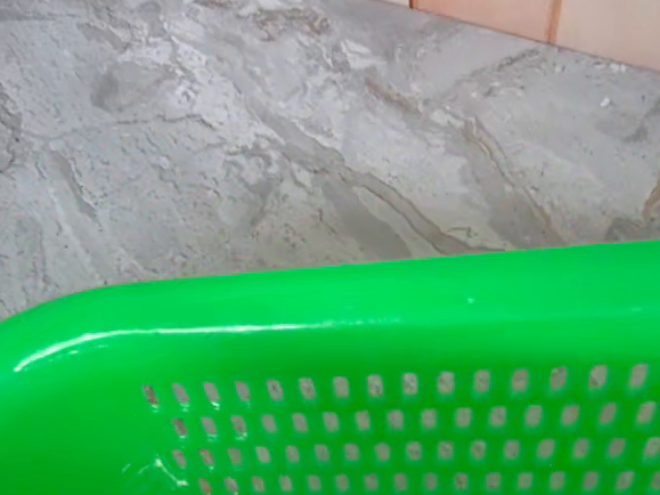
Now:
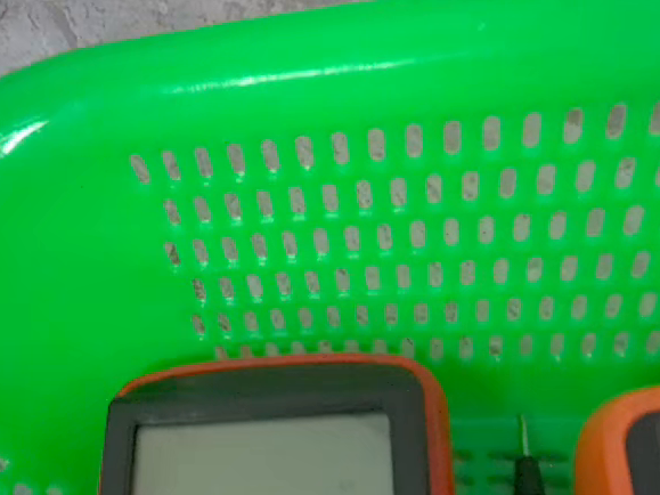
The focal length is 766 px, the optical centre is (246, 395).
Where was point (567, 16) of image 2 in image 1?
[554, 287]
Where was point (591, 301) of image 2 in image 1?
out of view
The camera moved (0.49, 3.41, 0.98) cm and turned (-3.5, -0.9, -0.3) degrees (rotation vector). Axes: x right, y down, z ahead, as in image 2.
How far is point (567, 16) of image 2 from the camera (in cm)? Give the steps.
Match in image 1: (554, 287)
Lens distortion: small, but non-square pixels can throw off triangulation
Estimated depth ≈ 13.4 cm
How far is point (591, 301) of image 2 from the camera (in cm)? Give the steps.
Match in image 1: out of view, so can't triangulate
Estimated depth ≈ 17.2 cm
